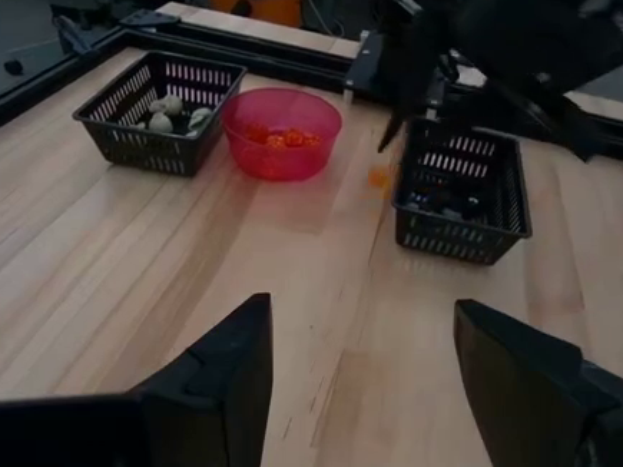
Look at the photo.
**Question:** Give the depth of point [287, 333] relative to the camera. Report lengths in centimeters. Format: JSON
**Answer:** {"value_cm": 33.2}

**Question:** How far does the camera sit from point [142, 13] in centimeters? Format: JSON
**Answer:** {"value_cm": 69.5}

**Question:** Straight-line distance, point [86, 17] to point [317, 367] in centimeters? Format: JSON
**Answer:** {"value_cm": 243.6}

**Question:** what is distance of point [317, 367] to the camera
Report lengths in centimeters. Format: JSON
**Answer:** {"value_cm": 31.3}

